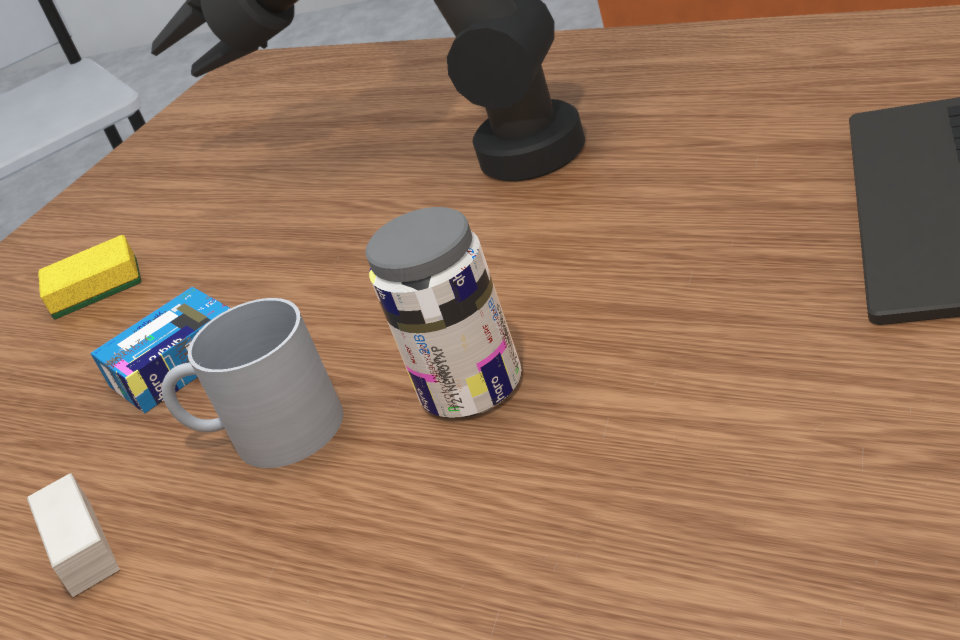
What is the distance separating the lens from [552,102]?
1.241m

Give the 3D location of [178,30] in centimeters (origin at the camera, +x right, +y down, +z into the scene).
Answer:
(-30.1, -28.9, 123.0)

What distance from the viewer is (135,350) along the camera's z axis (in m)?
1.065

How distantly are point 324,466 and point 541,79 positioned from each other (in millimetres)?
459

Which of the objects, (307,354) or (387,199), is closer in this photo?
(307,354)

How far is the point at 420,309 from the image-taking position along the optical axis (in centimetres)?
86.4

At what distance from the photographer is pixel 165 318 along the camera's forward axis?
109.6 cm

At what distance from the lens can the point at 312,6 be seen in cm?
402.3

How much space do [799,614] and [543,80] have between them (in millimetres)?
638

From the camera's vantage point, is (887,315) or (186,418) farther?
(186,418)

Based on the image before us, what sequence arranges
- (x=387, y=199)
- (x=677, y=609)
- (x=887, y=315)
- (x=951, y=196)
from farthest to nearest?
(x=387, y=199) → (x=951, y=196) → (x=887, y=315) → (x=677, y=609)

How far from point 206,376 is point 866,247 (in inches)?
19.88

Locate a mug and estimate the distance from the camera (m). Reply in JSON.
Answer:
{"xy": [264, 392], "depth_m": 0.903}

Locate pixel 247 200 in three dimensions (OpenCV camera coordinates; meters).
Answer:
(-0.253, -0.130, 1.339)

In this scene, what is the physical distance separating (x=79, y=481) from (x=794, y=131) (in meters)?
0.698

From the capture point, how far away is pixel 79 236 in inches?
54.59

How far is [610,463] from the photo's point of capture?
0.842 meters

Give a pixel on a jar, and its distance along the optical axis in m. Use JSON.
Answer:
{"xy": [443, 312], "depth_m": 0.866}

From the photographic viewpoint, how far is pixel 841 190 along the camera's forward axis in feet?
3.383
